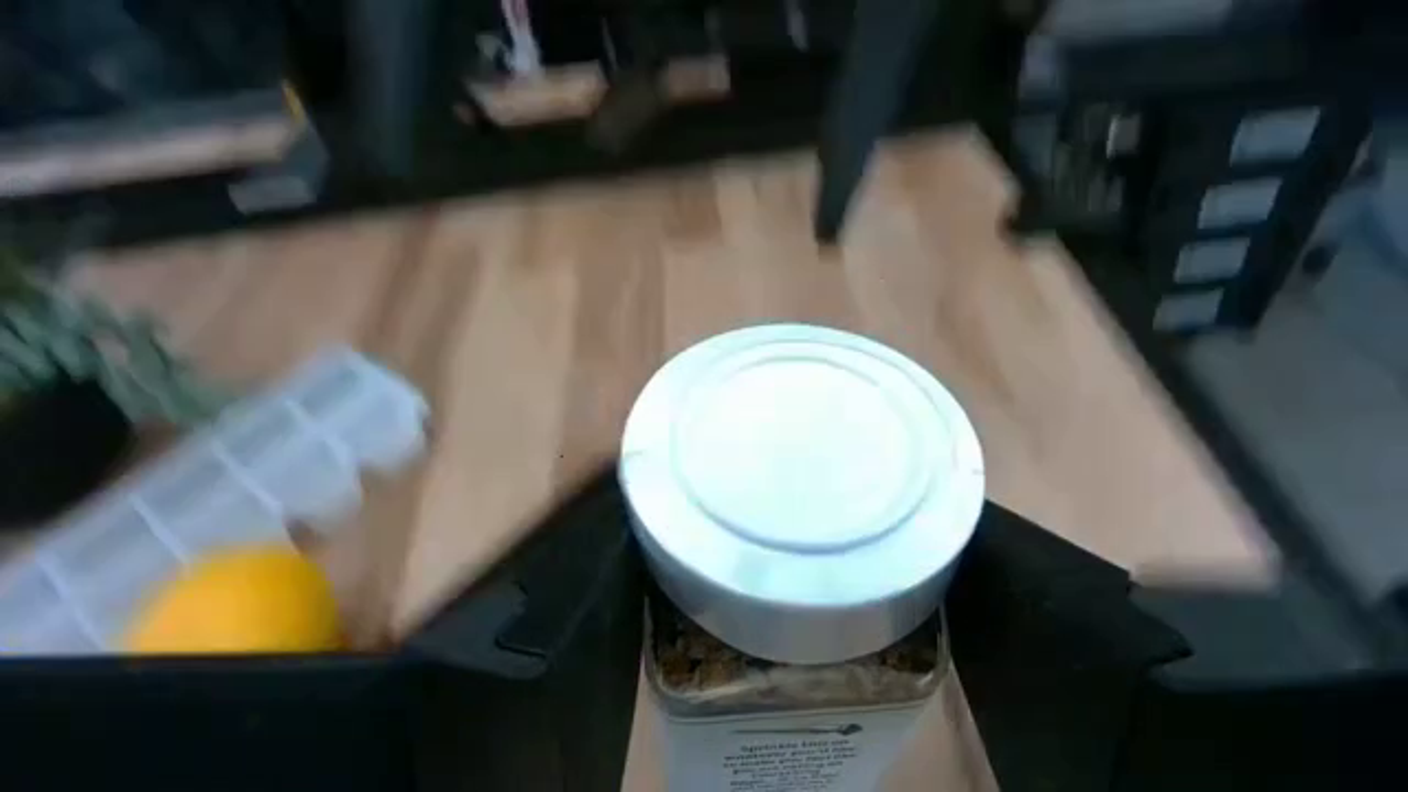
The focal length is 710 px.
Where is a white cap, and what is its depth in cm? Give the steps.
Position in the image: (804, 454)
Endpoints: (633, 413), (953, 564)
Size in pixels = sqrt((953 - 633)**2 + (564 - 413)**2) = 354 px
Physical size ~ 4.3 cm
Depth = focal length * physical size / size in pixels = 710 * 4.3 / 354 = 8.6 cm
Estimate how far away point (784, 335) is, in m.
0.10
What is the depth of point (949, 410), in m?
0.09
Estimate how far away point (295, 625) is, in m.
0.20
